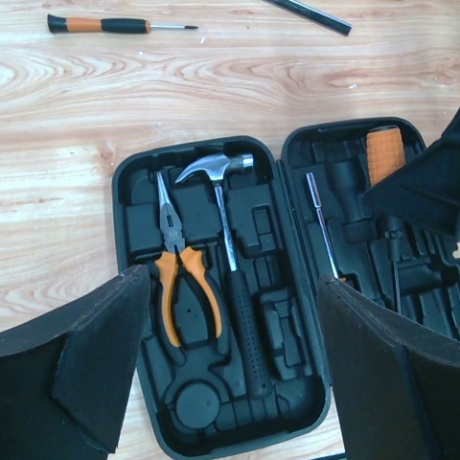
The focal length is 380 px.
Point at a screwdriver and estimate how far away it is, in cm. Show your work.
Position in the image: (58, 24)
Edges: (48, 23), (187, 29)
Apparent size = √((187 − 48)² + (29 − 23)²) = 139 px
Actual size ≈ 13.3 cm
Distance from the camera = focal length × actual size / apparent size = 380 × 13.3 / 139 = 36.4 cm
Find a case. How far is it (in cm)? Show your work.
Position in the image: (205, 416)
Edges: (263, 144), (303, 433)
Apparent size = √((303 − 263)² + (433 − 144)²) = 292 px
Actual size ≈ 24.3 cm
Distance from the camera = focal length × actual size / apparent size = 380 × 24.3 / 292 = 31.6 cm
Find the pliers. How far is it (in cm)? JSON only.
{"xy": [167, 264], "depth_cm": 31.0}
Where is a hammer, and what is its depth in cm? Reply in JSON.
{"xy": [216, 165], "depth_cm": 33.4}
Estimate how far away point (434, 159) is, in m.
0.240
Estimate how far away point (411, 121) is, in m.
0.400
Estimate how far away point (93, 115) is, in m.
0.352
